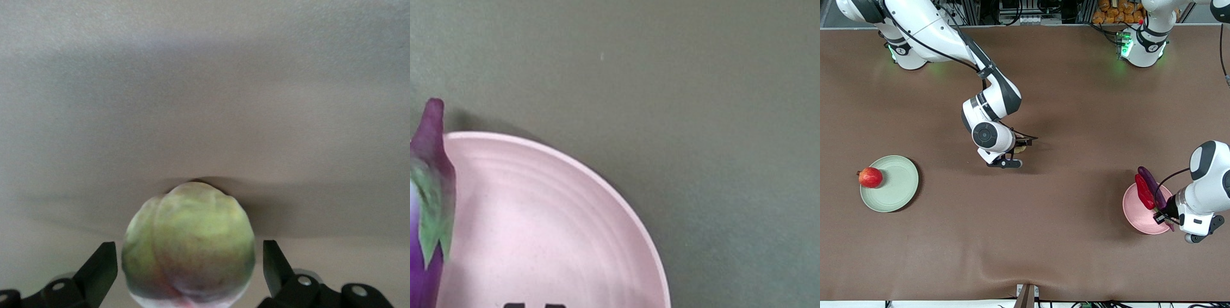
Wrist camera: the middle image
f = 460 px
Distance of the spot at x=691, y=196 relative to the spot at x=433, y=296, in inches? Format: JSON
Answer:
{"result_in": 5.8}
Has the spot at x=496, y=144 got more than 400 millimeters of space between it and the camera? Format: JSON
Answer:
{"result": false}
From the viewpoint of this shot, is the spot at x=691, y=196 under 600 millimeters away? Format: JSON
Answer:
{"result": true}
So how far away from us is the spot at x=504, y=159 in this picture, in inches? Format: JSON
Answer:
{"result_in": 9.1}
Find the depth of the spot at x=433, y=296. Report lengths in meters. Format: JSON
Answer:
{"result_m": 0.192}
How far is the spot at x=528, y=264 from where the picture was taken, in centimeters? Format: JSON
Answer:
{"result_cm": 24.4}
